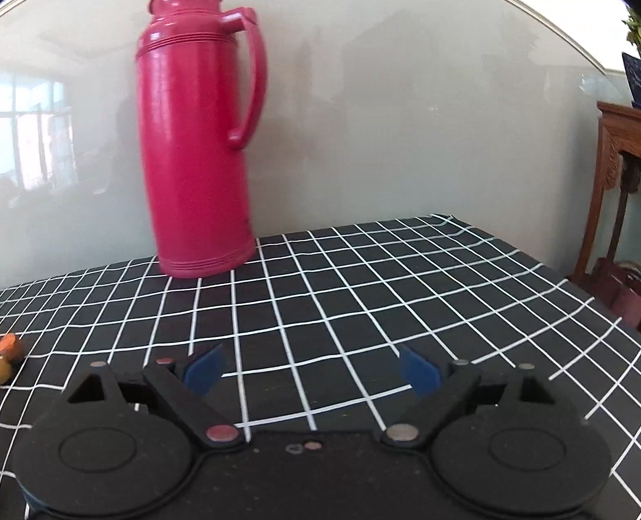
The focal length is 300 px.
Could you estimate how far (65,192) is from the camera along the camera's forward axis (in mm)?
342

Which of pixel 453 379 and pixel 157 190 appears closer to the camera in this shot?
pixel 453 379

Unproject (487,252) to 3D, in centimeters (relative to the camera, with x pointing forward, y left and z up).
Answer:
(36.9, -22.5, 1.2)

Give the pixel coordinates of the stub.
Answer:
[10,345]

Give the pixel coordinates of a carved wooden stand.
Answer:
[620, 159]

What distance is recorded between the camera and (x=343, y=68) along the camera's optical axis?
0.405 meters

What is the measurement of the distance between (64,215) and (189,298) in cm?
29.7

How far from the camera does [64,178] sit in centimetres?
33.3

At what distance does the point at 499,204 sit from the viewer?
1.929 ft

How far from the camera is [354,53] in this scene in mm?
399

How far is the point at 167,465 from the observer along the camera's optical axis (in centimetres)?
4.1

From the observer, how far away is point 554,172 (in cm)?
61.8

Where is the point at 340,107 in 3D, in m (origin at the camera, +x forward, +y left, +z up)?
(0.428, -0.032, 0.235)

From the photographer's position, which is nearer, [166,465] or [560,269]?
[166,465]

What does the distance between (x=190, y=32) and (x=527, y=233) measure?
806 mm

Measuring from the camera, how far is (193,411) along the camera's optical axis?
60 mm

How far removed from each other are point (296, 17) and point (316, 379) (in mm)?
477

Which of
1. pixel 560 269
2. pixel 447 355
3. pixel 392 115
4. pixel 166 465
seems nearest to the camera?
pixel 166 465

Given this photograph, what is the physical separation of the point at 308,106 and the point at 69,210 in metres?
0.406
